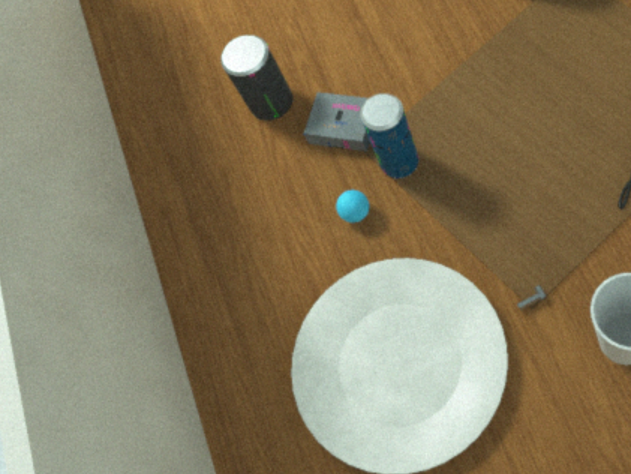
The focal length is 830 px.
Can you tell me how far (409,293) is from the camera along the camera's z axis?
3.384 ft

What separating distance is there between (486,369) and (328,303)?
213 mm

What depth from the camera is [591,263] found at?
992 mm

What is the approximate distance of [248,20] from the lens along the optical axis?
128.8 cm

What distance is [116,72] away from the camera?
1.312 m

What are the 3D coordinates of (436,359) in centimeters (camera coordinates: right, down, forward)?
(14.6, 14.7, 99.3)

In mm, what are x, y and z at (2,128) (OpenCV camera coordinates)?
(-308, -108, 858)

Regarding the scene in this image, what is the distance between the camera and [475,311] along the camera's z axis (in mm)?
993

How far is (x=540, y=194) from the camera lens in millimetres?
1043

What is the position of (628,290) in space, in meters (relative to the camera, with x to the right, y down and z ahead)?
(0.348, 0.060, 0.894)

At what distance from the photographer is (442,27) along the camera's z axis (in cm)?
118.9

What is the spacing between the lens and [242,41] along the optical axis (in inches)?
43.89

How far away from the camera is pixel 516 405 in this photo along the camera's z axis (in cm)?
95.0

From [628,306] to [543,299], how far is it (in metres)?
0.103
